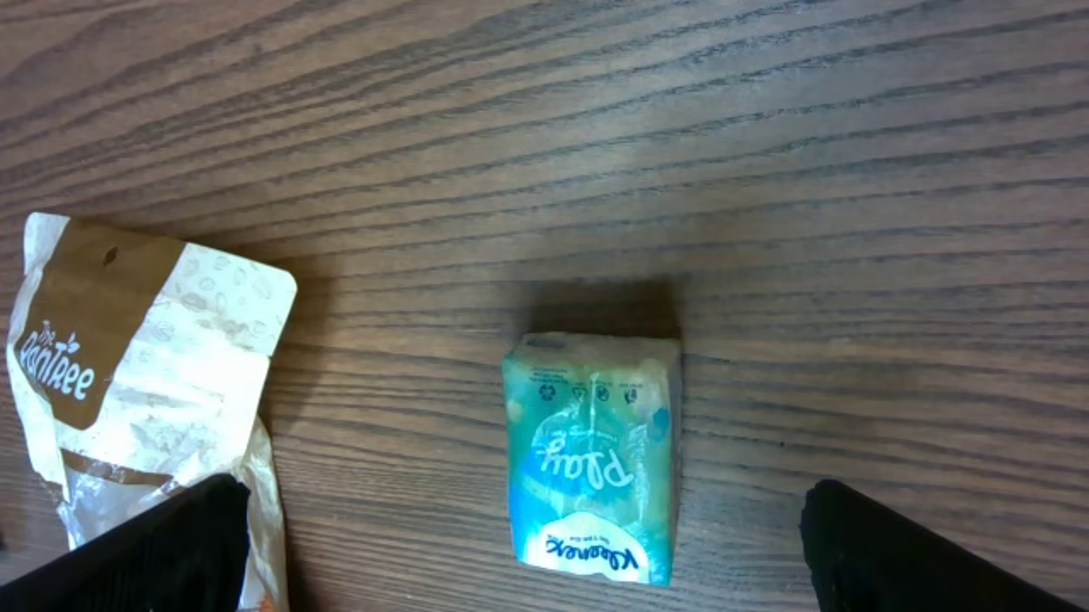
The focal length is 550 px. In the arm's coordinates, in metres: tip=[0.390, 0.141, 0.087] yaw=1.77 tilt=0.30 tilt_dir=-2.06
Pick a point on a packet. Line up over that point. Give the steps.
Packet: at (591, 385)
Where the gripper would land: (587, 390)
Gap right in the image ≈ 0.000 m
Gap up in the image ≈ 0.002 m
Image right, in the arm's axes = (cos(yaw), sin(yaw)) = (cos(1.77), sin(1.77)) = (-0.198, 0.980)
Image up, in the arm's axes = (-sin(yaw), cos(yaw)) = (-0.980, -0.198)
Move = gap right · image right + gap up · image up = 0.000 · (-0.198, 0.980) + 0.002 · (-0.980, -0.198) = (-0.002, 0.000) m
New position = tip + move = (0.390, 0.141) + (-0.002, 0.000) = (0.388, 0.141) m
Distance to move = √((-0.002)² + 0.000²) = 0.002 m
Already lined up (within 0.02 m)? 0.002 < 0.02, so yes
